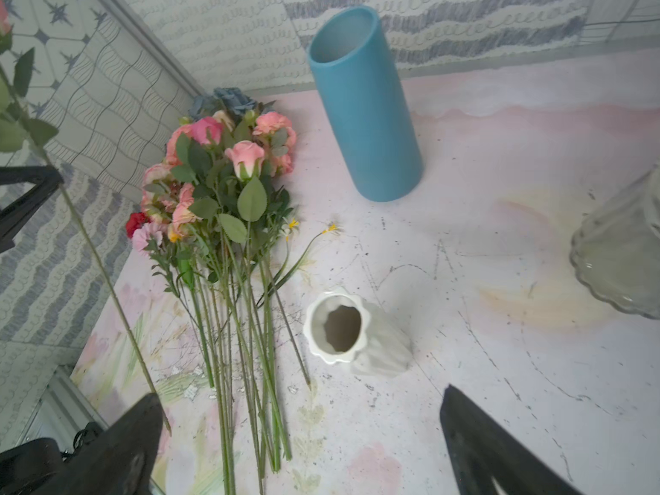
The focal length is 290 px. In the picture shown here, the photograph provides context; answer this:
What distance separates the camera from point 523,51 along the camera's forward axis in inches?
17.83

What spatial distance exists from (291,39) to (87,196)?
544 millimetres

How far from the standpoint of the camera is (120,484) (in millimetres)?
73

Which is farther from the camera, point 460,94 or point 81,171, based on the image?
point 81,171

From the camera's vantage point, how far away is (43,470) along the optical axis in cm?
34.1

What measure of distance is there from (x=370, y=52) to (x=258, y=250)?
32.0 centimetres

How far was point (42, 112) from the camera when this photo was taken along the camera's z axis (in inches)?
19.61

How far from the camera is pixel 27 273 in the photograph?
0.518 metres

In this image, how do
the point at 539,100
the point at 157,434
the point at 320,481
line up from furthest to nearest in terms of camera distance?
1. the point at 539,100
2. the point at 320,481
3. the point at 157,434

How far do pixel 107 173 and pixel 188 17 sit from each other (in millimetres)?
368

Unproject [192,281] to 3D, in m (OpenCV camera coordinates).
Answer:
(-0.265, 0.060, 0.521)

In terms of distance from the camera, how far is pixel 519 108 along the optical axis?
16.21 inches

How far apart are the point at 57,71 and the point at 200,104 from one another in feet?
0.920

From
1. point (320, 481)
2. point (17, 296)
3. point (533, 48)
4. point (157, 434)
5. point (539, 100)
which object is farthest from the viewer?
point (17, 296)

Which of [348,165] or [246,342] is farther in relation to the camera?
[246,342]

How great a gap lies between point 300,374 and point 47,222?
0.606m

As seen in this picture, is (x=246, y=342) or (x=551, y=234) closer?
(x=551, y=234)

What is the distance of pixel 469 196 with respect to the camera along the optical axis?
1.292ft

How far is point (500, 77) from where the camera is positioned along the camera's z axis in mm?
440

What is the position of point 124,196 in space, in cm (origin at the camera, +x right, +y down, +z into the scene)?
(-51.3, -11.8, 65.6)

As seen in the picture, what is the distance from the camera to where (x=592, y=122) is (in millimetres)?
373

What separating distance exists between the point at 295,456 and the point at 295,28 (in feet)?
2.111

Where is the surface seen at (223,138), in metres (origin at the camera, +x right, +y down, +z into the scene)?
(-0.190, -0.179, 0.483)
